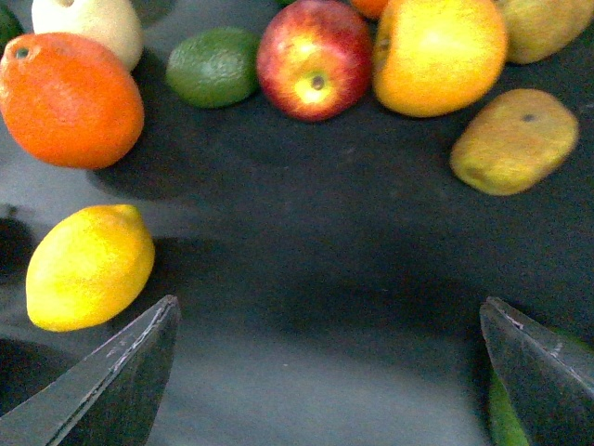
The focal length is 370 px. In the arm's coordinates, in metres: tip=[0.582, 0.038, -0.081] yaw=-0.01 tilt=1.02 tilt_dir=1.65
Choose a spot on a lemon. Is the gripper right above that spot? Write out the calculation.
Lemon: at (89, 268)
Going straight down, the gripper lands at: (339, 370)
Gap right in the picture ≈ -0.139 m
Gap up in the picture ≈ 0.050 m
Picture right, in the arm's axes = (cos(yaw), sin(yaw)) = (cos(-0.01), sin(-0.01)) = (1.000, -0.010)
Picture up, in the arm's axes = (-sin(yaw), cos(yaw)) = (0.010, 1.000)
Move = gap right × picture right + gap up × picture up = -0.139 × (1.000, -0.010) + 0.050 × (0.010, 1.000) = (-0.139, 0.051) m
Goal = tip + move = (0.582, 0.038) + (-0.139, 0.051) = (0.443, 0.089) m
Distance to move = √((-0.139)² + 0.051²) = 0.148 m
Lined up (within 0.02 m)? 0.148 ≥ 0.02, so no
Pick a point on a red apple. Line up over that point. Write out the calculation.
Red apple: at (316, 57)
Going straight down, the gripper lands at: (339, 370)
Gap right in the picture ≈ -0.005 m
Gap up in the picture ≈ 0.174 m
Picture right, in the arm's axes = (cos(yaw), sin(yaw)) = (cos(-0.01), sin(-0.01)) = (1.000, -0.010)
Picture up, in the arm's axes = (-sin(yaw), cos(yaw)) = (0.010, 1.000)
Move = gap right × picture right + gap up × picture up = -0.005 × (1.000, -0.010) + 0.174 × (0.010, 1.000) = (-0.003, 0.174) m
Goal = tip + move = (0.582, 0.038) + (-0.003, 0.174) = (0.579, 0.212) m
Distance to move = √((-0.003)² + 0.174²) = 0.174 m
Lined up to begin with (within 0.02 m)? 0.174 ≥ 0.02, so no
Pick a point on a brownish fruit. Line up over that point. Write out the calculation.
Brownish fruit: at (516, 139)
Going straight down, the gripper lands at: (339, 370)
Gap right in the picture ≈ 0.106 m
Gap up in the picture ≈ 0.115 m
Picture right, in the arm's axes = (cos(yaw), sin(yaw)) = (cos(-0.01), sin(-0.01)) = (1.000, -0.010)
Picture up, in the arm's axes = (-sin(yaw), cos(yaw)) = (0.010, 1.000)
Move = gap right × picture right + gap up × picture up = 0.106 × (1.000, -0.010) + 0.115 × (0.010, 1.000) = (0.107, 0.114) m
Goal = tip + move = (0.582, 0.038) + (0.107, 0.114) = (0.689, 0.152) m
Distance to move = √(0.107² + 0.114²) = 0.156 m
Lined up to begin with (within 0.02 m)? 0.156 ≥ 0.02, so no
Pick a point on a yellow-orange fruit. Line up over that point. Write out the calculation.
Yellow-orange fruit: at (437, 50)
Going straight down, the gripper lands at: (339, 370)
Gap right in the picture ≈ 0.066 m
Gap up in the picture ≈ 0.165 m
Picture right, in the arm's axes = (cos(yaw), sin(yaw)) = (cos(-0.01), sin(-0.01)) = (1.000, -0.010)
Picture up, in the arm's axes = (-sin(yaw), cos(yaw)) = (0.010, 1.000)
Move = gap right × picture right + gap up × picture up = 0.066 × (1.000, -0.010) + 0.165 × (0.010, 1.000) = (0.068, 0.164) m
Goal = tip + move = (0.582, 0.038) + (0.068, 0.164) = (0.650, 0.202) m
Distance to move = √(0.068² + 0.164²) = 0.178 m
Lined up to begin with (within 0.02 m)? 0.178 ≥ 0.02, so no
